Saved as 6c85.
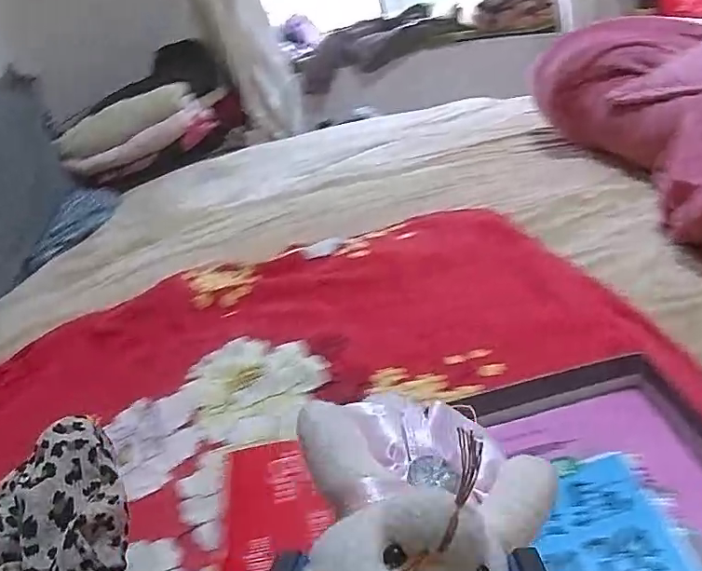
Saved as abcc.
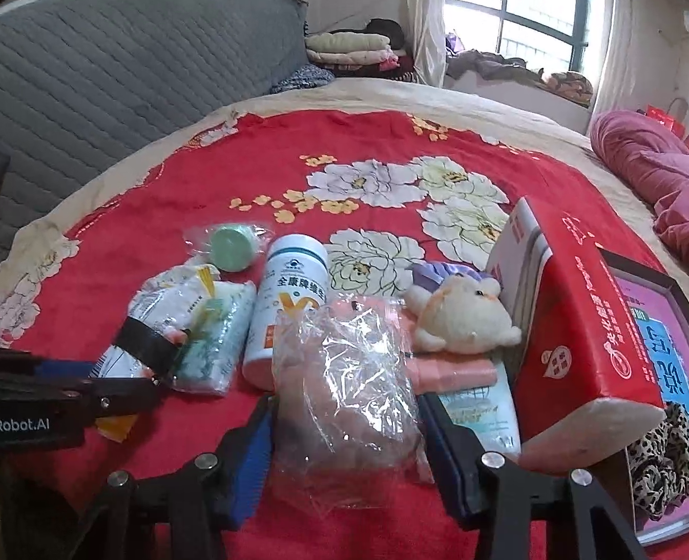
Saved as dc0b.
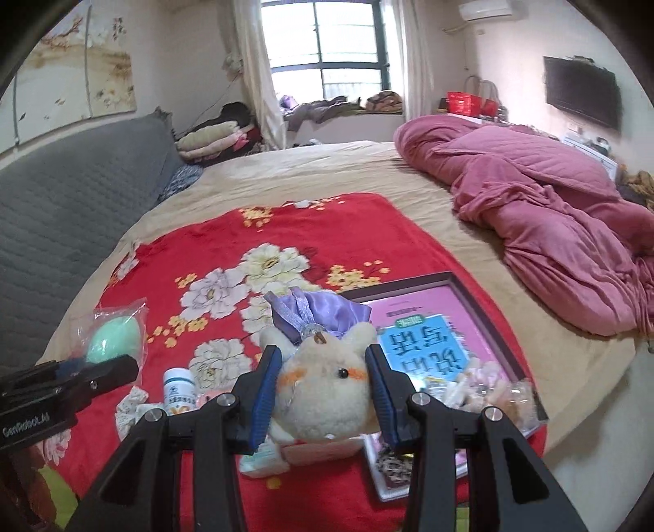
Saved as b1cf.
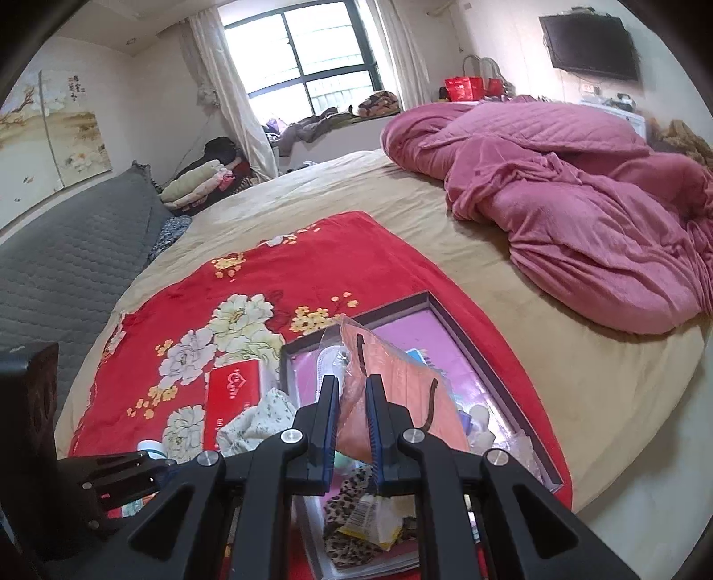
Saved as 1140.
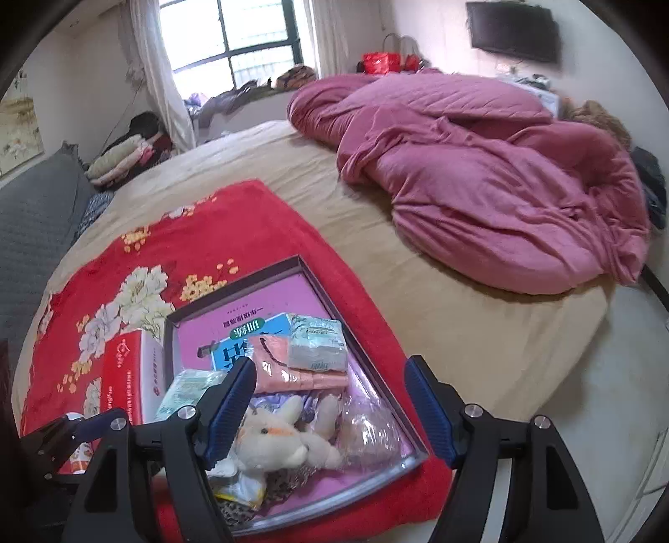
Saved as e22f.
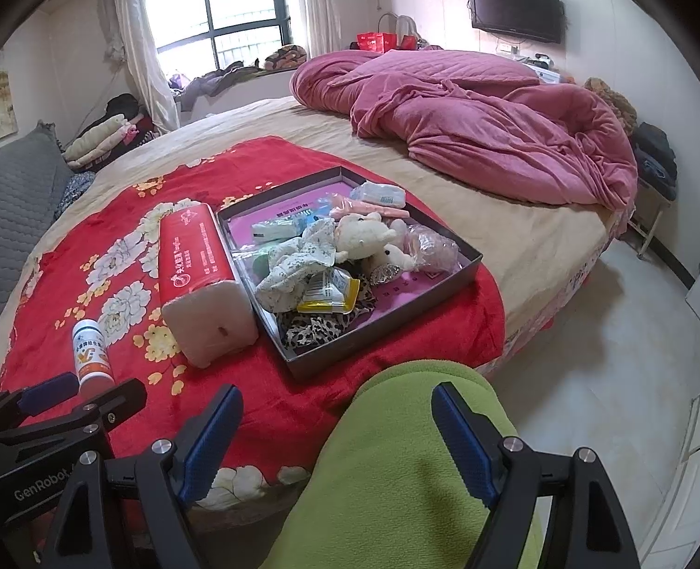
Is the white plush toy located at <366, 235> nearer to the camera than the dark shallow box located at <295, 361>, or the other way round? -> dark shallow box
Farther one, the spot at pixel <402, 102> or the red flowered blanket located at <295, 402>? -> spot at pixel <402, 102>
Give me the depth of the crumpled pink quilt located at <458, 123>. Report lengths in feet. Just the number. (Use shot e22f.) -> 1.5
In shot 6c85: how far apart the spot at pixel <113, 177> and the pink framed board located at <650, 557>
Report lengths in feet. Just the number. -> 6.7
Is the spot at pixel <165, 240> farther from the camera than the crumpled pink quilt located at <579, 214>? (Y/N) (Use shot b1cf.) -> Y.
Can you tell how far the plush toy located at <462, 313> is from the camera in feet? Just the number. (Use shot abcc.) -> 0.5
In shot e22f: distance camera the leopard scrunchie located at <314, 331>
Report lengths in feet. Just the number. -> 0.8
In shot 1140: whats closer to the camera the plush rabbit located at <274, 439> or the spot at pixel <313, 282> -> plush rabbit located at <274, 439>
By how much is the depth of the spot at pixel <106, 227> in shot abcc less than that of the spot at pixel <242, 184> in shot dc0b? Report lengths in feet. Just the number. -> 2.3
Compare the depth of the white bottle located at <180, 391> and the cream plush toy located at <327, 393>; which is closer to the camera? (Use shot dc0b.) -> cream plush toy
